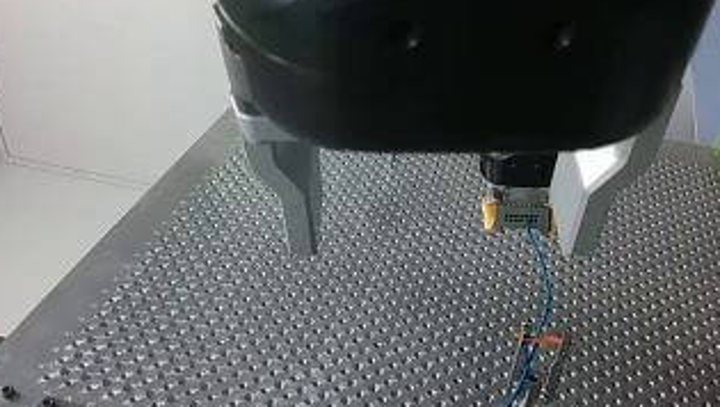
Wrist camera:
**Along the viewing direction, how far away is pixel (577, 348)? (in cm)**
66.2 cm.

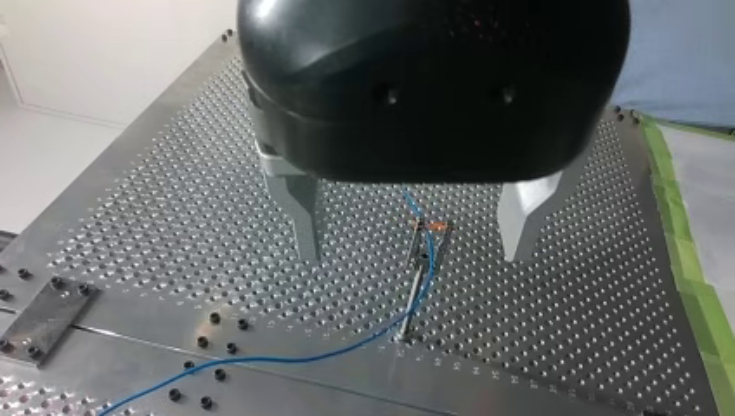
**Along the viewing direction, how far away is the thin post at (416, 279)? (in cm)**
50.5 cm.

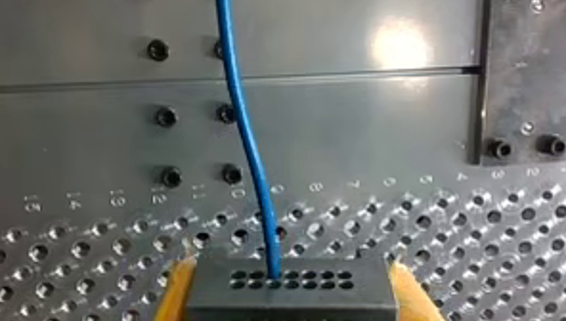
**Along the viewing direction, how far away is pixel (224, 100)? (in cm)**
28.2 cm.

